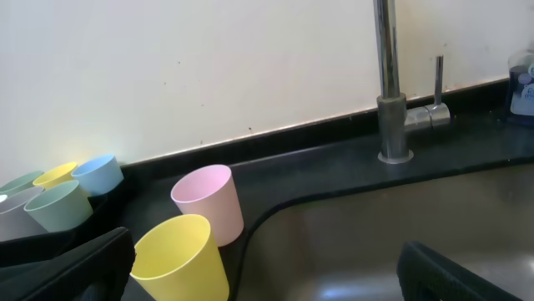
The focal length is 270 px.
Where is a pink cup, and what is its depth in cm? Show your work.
Pixel: (201, 188)
Opposite edges: (197, 169), (217, 245)
Apparent size = sqrt((217 - 197)^2 + (245 - 169)^2) = 79 px
Real size ≈ 9.9 cm
Depth = focal length * real size / apparent size = 270 * 9.9 / 79 = 33.8 cm
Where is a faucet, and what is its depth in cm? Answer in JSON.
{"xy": [401, 120], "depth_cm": 37.9}
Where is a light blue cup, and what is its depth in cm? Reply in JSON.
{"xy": [98, 176], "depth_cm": 48.0}
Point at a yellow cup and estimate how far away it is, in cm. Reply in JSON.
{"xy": [56, 176], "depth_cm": 52.3}
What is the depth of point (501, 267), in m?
0.39
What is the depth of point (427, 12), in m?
0.42
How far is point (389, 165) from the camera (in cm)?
40.1
